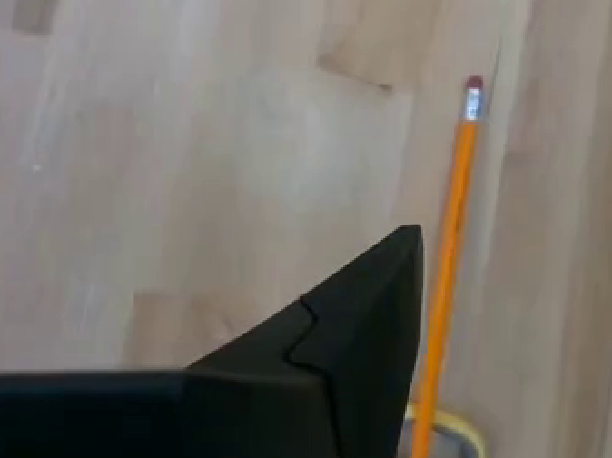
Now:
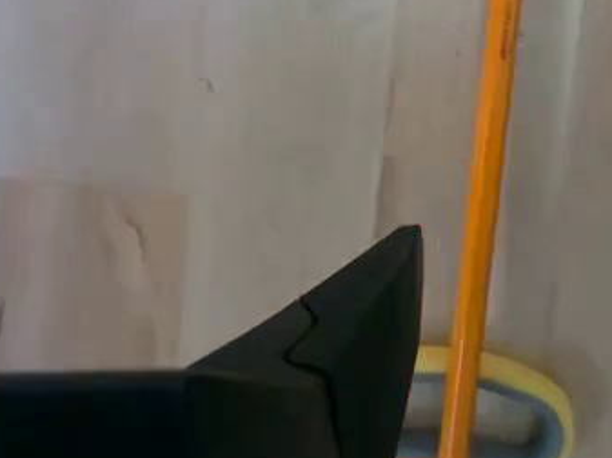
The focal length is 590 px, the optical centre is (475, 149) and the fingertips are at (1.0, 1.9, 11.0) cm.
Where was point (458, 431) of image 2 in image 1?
[421, 454]
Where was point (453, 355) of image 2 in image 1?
[419, 407]
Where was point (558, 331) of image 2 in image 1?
[476, 394]
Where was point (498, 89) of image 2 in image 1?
[452, 246]
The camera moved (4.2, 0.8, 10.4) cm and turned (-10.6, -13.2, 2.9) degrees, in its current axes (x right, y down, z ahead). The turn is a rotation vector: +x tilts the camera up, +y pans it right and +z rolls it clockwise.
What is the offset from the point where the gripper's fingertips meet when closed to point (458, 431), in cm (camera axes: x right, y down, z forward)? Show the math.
In image 1: (421, 454)
Lens distortion: small
Corrected for the turn = (421, 454) rotated by (10.6, 13.2, -2.9) degrees = (569, 327)
Disparity in x = 569 - 458 = 111 px
Pixels from centre = 569 - 475 = 94 px
Depth = (focal length * move right - pixels from centre * move ahead) / disparity = (590 * 4.2 - 94 * 10.4) / 111 = (2478 - 977.6) / 111 = 1500.4 / 111 = 13.5 cm
Right of the camera = (x - centre x) * depth / focal length = (458 - 475) * 13.5 / 590 = -0.4 cm
Down from the camera = (y - centre y) * depth / focal length = (431 - 149) * 13.5 / 590 = 6.5 cm
Offset = (right, down, depth) - fingertips = (-0.4, 6.5, 13.5) - (1.0, 1.9, 11.0) = (-1.4, 4.6, 2.5) cm
If I closed now, would that point be between the fingertips? no
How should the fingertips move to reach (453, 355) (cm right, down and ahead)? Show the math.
In image 1: (419, 407)
Lens distortion: small
Corrected for the turn = (419, 407) rotated by (10.6, 13.2, -2.9) degrees = (565, 285)
Disparity in x = 565 - 453 = 112 px
Pixels from centre = 565 - 475 = 90 px
Depth = (focal length * move right - pixels from centre * move ahead) / disparity = (590 * 4.2 - 90 * 10.4) / 112 = (2478 - 936) / 112 = 1542 / 112 = 13.8 cm
Right of the camera = (x - centre x) * depth / focal length = (453 - 475) * 13.8 / 590 = -0.5 cm
Down from the camera = (y - centre y) * depth / focal length = (355 - 149) * 13.8 / 590 = 4.8 cm
Offset = (right, down, depth) - fingertips = (-0.5, 4.8, 13.8) - (1.0, 1.9, 11.0) = (-1.5, 2.9, 2.8) cm
If I closed now, would that point be between the fingertips? no
